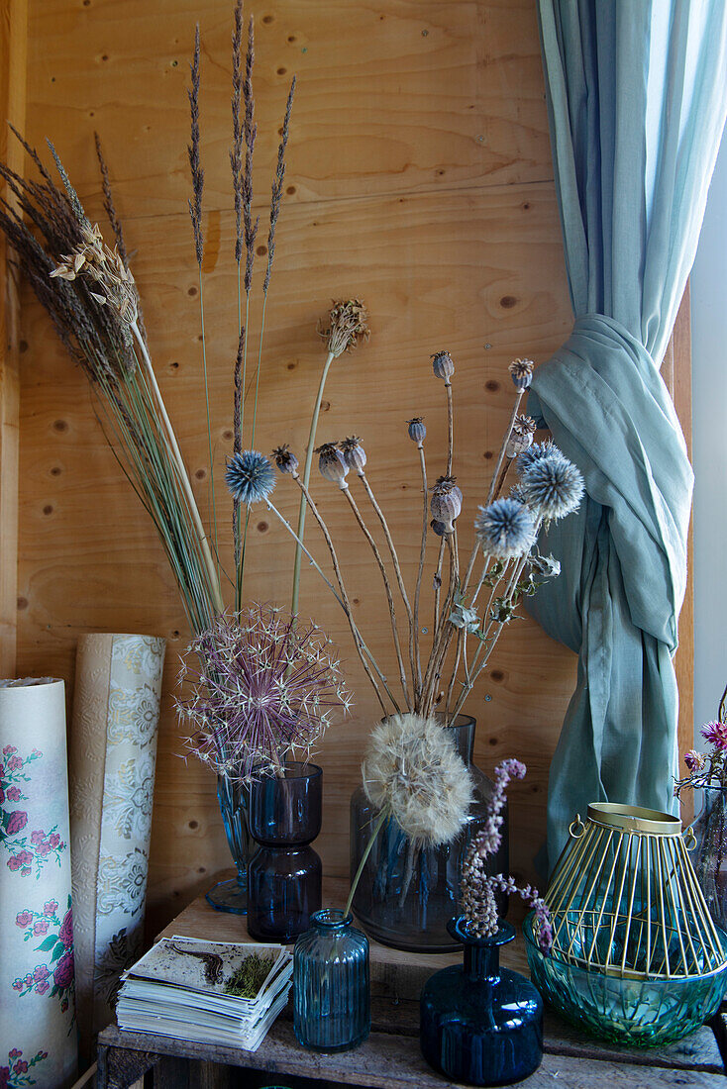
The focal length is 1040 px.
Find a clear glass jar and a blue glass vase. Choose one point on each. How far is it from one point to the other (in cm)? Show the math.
Clear glass jar: at (415, 871), depth ≈ 88.5 cm
Blue glass vase: at (284, 852), depth ≈ 94.0 cm
Offset in the image plane ≈ 11.6 cm
Depth offset = 94.0 - 88.5 = 5.5 cm
Total distance = √(offset in the image plane² + depth offset²) = √(11.6² + 5.5²) = 12.8 cm
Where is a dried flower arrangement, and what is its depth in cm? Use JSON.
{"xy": [499, 882], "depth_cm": 75.5}
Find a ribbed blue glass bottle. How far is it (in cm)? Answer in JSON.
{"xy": [332, 984], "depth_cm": 80.1}
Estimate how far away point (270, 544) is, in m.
1.111
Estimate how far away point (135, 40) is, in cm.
118.0
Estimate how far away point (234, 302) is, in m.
1.135
